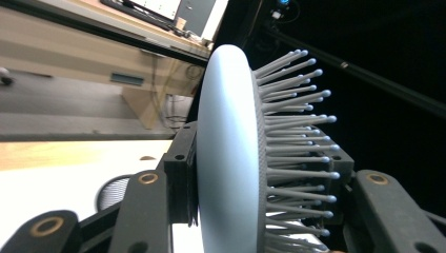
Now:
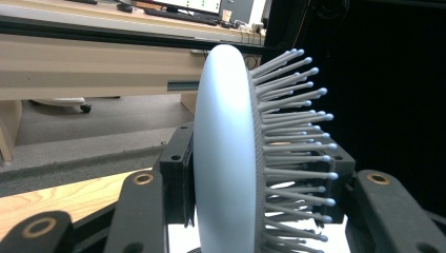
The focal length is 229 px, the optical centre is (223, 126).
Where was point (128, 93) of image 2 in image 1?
[64, 75]
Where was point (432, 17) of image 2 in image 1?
[326, 69]
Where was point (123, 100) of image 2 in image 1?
[56, 81]
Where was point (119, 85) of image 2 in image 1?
[55, 65]
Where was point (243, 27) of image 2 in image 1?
[194, 39]
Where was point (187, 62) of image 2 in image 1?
[135, 58]
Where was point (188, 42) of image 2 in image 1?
[138, 41]
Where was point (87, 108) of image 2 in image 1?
[10, 81]
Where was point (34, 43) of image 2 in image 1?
out of view
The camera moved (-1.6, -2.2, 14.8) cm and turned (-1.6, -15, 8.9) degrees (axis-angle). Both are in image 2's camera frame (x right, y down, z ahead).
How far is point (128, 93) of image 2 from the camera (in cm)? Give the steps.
Same point in image 1: (64, 75)
Lens distortion: small
With the camera's turn undone = (64, 75) rotated by (1.6, 15, -8.9) degrees = (135, 93)
Parallax in x = 135 - 128 = 7 px, too small to triangulate
Depth by eye ≈ 129.0 cm
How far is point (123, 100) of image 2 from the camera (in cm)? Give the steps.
Same point in image 1: (56, 81)
Lens distortion: small
With the camera's turn undone = (56, 81) rotated by (1.6, 15, -8.9) degrees = (130, 100)
Parallax in x = 130 - 123 = 7 px, too small to triangulate
Depth by eye ≈ 191.2 cm
